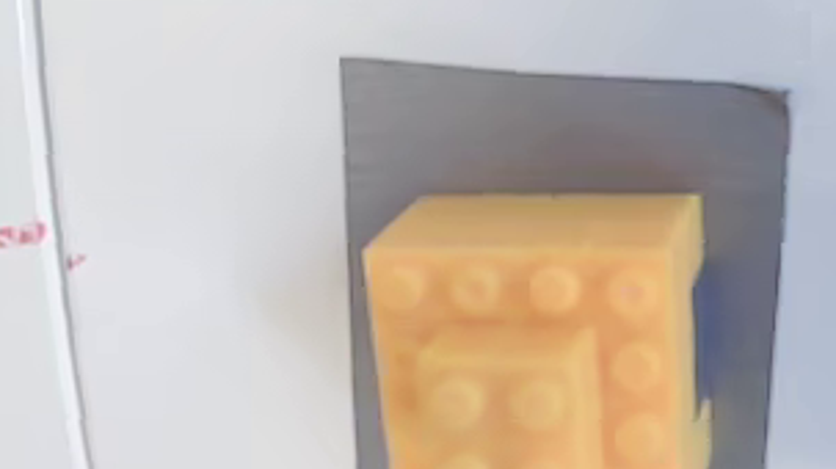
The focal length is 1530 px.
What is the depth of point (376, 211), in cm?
17.5
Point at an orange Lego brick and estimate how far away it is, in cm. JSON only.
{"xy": [500, 285], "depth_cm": 15.2}
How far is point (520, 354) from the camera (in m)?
0.15
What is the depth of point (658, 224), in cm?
15.8
